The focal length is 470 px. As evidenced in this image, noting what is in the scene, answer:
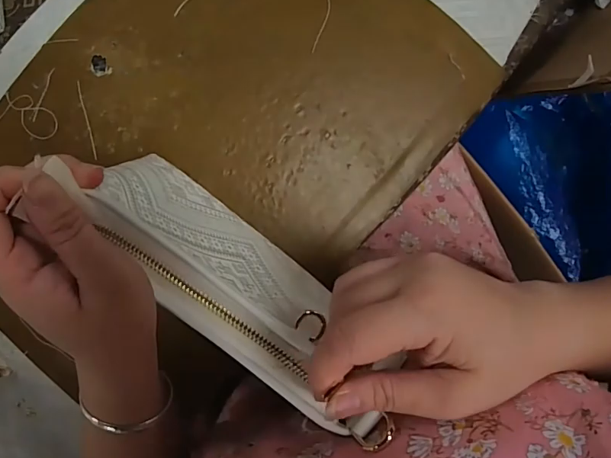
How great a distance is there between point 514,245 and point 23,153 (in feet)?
1.811

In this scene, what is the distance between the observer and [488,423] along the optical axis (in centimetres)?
18.8

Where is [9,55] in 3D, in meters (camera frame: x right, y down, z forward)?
(-0.262, -0.157, 0.338)

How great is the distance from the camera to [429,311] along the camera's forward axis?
0.595ft

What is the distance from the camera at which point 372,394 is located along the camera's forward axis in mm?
194

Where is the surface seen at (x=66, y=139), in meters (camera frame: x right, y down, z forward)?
(-0.194, -0.074, 0.343)

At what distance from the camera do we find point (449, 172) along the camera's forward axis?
492 millimetres

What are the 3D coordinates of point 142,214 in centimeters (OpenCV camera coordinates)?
(-8.2, -0.7, 22.8)

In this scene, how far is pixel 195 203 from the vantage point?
292mm

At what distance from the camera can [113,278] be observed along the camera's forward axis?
17.6cm

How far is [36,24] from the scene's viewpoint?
339mm

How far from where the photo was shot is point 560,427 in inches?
6.88

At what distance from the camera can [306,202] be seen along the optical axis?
36.6 cm
